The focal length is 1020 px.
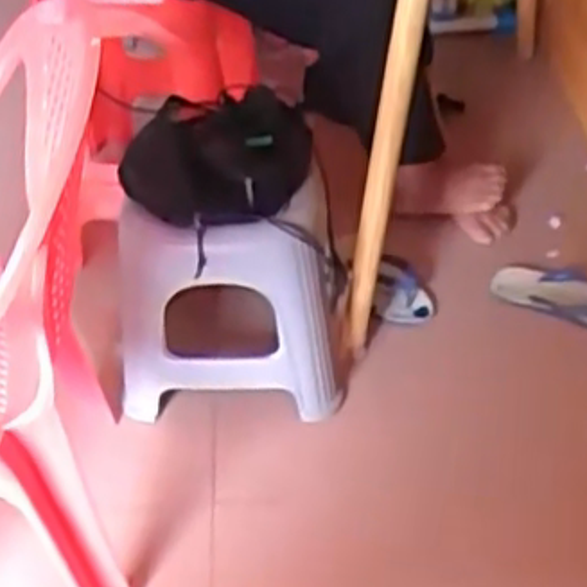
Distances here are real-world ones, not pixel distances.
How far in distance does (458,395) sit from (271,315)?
1.180ft

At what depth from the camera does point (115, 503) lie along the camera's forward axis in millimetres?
1294

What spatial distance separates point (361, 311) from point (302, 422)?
0.182 m

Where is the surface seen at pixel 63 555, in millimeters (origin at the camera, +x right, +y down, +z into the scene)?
(-240, 275, 1049)

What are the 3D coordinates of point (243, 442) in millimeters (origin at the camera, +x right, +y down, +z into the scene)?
(-71, 209, 1425)

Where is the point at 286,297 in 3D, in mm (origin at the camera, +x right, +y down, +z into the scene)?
(-9, 5, 1307)

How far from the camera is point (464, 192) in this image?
1.721 metres

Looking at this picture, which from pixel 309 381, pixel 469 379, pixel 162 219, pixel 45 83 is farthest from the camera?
pixel 469 379

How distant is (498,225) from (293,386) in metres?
0.563

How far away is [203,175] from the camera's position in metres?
1.275

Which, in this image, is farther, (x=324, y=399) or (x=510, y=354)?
(x=510, y=354)

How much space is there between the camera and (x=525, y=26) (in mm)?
2290

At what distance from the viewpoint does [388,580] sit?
1.428 meters

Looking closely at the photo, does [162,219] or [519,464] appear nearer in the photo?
[162,219]

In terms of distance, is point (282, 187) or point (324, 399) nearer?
point (282, 187)

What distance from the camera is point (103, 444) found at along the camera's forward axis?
53.06 inches

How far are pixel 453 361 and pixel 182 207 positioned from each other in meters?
0.531

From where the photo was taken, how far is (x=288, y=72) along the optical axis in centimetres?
196.7

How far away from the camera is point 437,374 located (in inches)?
60.82

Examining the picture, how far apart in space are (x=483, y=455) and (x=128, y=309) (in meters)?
0.544

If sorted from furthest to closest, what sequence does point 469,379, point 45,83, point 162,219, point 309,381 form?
point 469,379 → point 309,381 → point 162,219 → point 45,83

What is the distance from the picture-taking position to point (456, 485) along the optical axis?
1452mm

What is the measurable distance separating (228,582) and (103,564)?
37.3cm
